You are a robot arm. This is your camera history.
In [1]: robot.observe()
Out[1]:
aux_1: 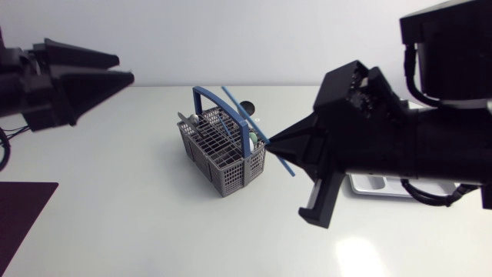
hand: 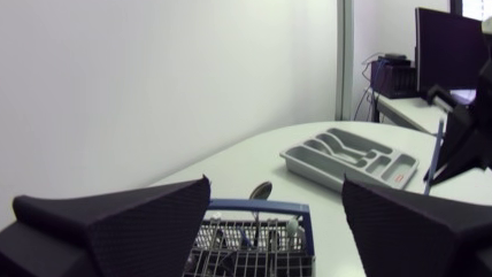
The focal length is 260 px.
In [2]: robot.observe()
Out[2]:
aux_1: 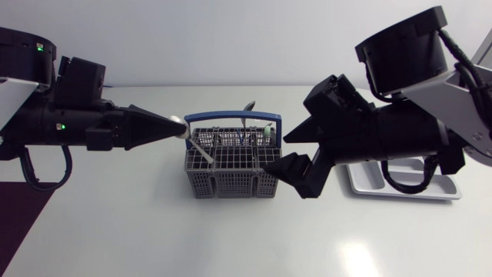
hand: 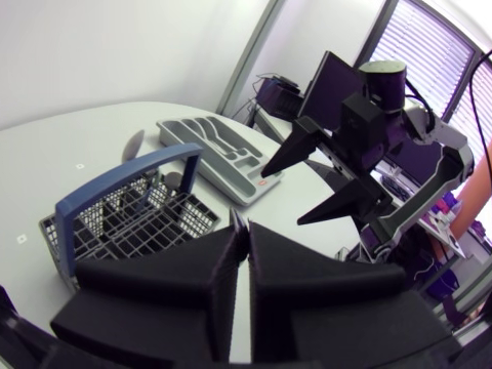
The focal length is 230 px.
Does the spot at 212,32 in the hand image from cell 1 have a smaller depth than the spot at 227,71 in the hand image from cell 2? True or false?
True
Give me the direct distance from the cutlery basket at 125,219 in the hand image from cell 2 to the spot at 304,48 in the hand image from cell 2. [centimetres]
Roughly 220.0cm
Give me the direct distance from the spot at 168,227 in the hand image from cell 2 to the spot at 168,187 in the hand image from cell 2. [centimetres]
Roughly 8.3cm
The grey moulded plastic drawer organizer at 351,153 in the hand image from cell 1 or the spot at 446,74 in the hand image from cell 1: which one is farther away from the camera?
The spot at 446,74 in the hand image from cell 1
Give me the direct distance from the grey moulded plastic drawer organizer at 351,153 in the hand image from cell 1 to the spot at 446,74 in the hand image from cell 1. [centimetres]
Roughly 89.0cm
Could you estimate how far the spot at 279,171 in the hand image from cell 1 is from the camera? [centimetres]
Roughly 80.0cm
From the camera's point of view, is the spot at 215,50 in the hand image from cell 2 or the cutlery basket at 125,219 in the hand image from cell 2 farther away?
The spot at 215,50 in the hand image from cell 2
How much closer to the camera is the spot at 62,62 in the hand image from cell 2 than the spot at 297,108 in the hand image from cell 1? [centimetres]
82.8cm
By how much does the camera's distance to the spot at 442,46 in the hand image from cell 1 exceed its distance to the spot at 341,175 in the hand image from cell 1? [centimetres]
Roughly 32.5cm
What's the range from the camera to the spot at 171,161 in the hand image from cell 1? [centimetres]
Roughly 83.9cm
